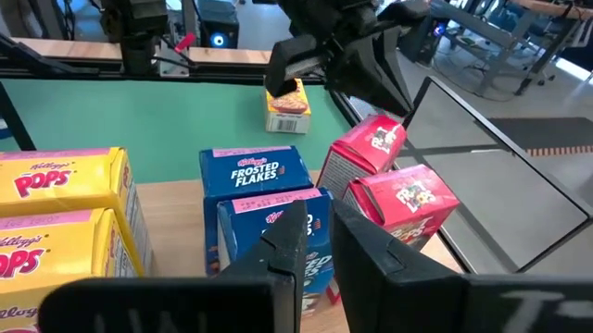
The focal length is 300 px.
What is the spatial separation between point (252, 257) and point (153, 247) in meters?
0.251

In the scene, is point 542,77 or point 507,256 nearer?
point 507,256

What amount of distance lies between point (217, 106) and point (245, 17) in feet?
9.990

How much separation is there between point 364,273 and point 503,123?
9.984 ft

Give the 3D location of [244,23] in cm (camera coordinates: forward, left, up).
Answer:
(303.9, 51.3, 142.4)

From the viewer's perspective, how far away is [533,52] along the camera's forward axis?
3.243m

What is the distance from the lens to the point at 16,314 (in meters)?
0.135

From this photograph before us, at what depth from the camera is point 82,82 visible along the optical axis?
0.502 meters

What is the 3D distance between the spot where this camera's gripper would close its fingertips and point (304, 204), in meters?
0.012

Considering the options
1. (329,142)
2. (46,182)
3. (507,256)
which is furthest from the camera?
(507,256)

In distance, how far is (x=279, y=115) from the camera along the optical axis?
489mm

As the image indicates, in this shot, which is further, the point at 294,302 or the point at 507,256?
the point at 507,256

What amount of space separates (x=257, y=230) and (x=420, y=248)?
145mm

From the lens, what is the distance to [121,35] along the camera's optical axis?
19.05 inches

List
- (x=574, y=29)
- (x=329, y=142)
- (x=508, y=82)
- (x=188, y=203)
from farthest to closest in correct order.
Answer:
(x=508, y=82), (x=574, y=29), (x=329, y=142), (x=188, y=203)

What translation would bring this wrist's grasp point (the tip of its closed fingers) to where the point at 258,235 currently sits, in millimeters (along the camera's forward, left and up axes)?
(53, 30, -20)

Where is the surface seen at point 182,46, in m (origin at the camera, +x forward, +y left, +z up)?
(0.603, 0.224, 0.236)

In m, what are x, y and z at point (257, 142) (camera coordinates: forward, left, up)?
(0.481, 0.060, 0.034)

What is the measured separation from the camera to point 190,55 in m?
0.658

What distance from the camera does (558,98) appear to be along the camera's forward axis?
10.433 feet

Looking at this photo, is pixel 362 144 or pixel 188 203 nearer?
pixel 362 144

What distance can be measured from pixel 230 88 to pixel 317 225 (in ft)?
1.532

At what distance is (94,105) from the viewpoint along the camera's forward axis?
0.470 metres

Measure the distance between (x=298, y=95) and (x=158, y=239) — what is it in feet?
1.113

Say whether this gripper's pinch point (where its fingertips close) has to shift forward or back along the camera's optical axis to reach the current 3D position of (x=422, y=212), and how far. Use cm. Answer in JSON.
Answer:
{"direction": "forward", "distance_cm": 9.0}

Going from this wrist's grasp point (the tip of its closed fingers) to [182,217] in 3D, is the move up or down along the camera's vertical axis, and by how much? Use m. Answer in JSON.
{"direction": "down", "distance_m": 0.036}

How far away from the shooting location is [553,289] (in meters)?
0.035
